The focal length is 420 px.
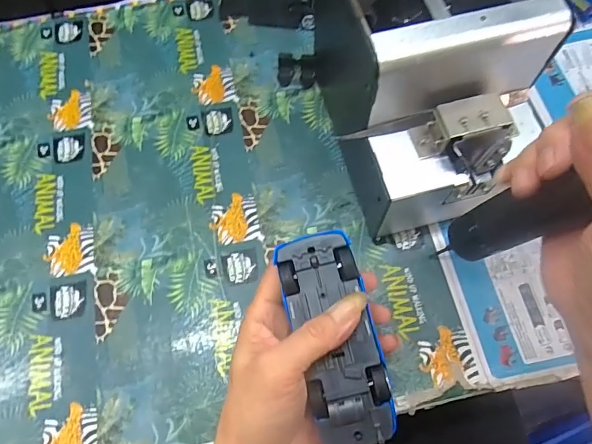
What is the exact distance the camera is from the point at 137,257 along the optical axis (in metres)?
0.35

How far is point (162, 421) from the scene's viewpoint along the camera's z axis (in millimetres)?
304

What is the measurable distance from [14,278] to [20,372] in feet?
0.25

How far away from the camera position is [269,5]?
447 mm

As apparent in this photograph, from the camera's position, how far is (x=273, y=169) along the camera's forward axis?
14.86 inches

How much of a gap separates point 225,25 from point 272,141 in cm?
15.1

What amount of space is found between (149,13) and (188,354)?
35.6 cm

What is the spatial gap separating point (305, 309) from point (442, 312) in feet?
0.42

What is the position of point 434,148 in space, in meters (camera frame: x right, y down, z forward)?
(0.096, -0.051, 0.288)

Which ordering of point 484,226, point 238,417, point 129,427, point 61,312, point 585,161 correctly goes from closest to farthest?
point 585,161 < point 238,417 < point 484,226 < point 129,427 < point 61,312

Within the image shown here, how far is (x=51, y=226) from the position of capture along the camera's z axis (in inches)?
14.21

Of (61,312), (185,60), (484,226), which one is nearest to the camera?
(484,226)

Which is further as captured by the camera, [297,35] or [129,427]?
[297,35]

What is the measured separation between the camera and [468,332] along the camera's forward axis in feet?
1.06

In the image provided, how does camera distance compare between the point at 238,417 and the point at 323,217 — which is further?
the point at 323,217

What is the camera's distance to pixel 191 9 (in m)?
0.45

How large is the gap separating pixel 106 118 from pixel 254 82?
0.15m

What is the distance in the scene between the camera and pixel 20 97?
411mm

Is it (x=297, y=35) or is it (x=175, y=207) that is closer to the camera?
(x=175, y=207)

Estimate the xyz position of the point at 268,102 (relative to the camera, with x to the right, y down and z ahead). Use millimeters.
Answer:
(-27, -116, 406)

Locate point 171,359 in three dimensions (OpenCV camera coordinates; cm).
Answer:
(-9.5, 10.4, 31.8)

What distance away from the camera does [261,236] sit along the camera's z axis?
13.94 inches

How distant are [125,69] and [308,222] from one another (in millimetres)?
249
